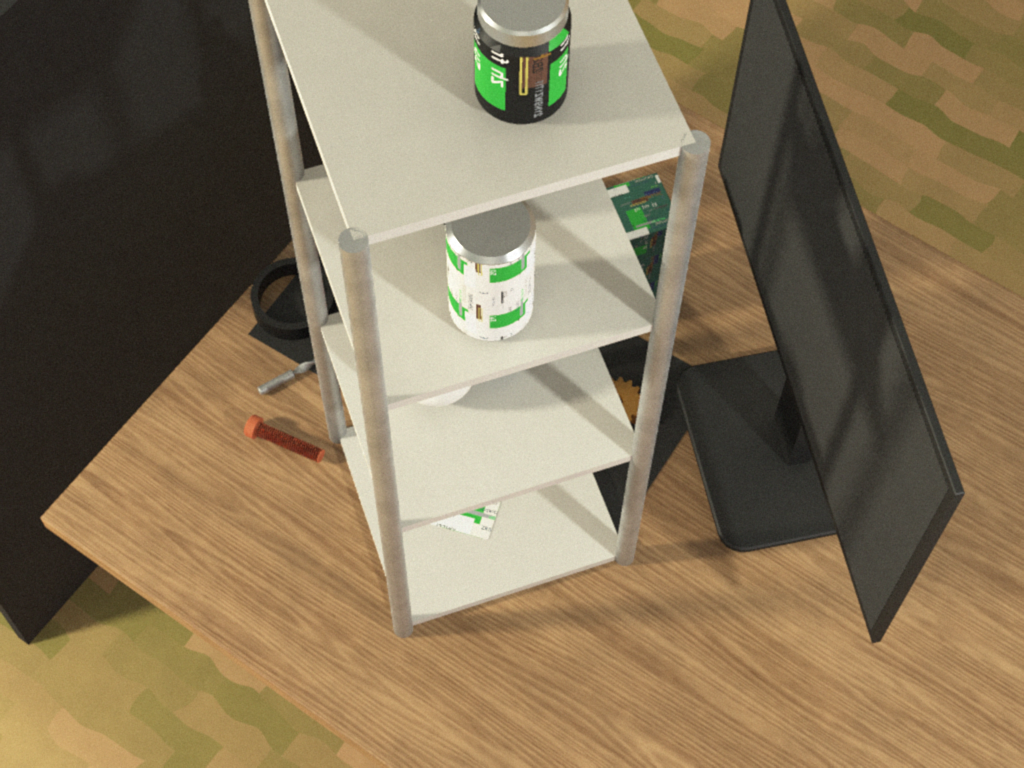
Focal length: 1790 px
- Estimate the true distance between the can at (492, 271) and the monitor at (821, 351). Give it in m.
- 0.46m
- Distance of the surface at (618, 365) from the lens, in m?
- 1.94m
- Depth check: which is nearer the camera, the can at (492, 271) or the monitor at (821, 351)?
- The can
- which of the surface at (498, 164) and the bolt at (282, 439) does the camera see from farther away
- The bolt at (282, 439)
